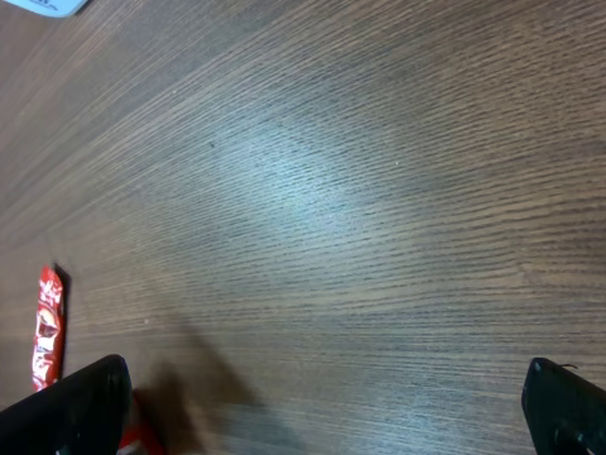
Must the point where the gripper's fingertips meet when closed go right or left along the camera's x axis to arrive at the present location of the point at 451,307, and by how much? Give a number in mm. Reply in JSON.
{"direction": "right", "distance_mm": 59}

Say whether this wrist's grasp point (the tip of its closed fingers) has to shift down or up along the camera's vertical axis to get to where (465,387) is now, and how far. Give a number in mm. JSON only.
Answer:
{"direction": "down", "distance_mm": 36}

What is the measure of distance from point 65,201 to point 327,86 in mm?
281

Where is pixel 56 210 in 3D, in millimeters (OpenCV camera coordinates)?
(-220, -15, 377)

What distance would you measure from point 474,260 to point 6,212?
472 mm

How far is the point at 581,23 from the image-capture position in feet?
0.427

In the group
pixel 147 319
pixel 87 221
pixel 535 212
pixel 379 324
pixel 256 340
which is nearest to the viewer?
pixel 535 212

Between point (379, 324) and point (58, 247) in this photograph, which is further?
point (58, 247)

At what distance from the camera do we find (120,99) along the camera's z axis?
0.953 feet

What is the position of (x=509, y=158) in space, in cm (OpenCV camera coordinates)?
(7.8, -2.6, 15.0)

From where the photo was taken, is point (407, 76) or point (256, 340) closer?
point (407, 76)

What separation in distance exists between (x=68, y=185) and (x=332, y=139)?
26.5 cm

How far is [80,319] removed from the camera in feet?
1.265

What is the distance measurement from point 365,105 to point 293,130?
4.2 centimetres

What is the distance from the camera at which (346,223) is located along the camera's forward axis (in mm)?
198

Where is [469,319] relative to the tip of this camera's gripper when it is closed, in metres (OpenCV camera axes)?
(0.065, 0.004, 0.076)

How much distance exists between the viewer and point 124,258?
323 millimetres

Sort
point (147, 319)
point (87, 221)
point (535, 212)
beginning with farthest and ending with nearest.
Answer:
point (87, 221), point (147, 319), point (535, 212)

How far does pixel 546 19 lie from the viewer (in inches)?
5.35

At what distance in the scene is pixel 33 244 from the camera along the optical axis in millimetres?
419

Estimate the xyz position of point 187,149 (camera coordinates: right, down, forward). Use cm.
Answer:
(-7.1, -4.8, 25.8)

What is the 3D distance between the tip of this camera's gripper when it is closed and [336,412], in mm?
145

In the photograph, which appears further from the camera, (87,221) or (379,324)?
(87,221)

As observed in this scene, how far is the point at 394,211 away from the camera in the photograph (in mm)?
182

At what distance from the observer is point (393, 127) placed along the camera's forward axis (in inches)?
6.93

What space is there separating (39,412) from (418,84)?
0.160 meters

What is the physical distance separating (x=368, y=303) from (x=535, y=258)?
0.259 feet
